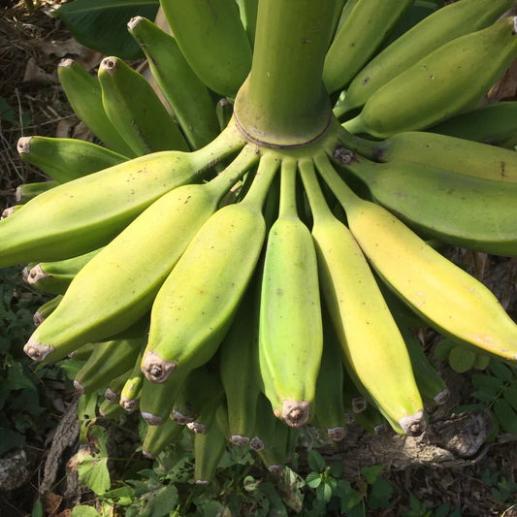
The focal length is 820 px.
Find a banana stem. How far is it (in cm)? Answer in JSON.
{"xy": [314, 192], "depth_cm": 50.4}
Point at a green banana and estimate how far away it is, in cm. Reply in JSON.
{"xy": [362, 313], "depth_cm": 45.8}
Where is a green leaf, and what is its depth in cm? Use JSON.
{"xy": [94, 474], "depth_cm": 86.7}
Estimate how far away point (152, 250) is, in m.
0.464
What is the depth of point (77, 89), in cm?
58.5
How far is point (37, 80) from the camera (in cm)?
116.6
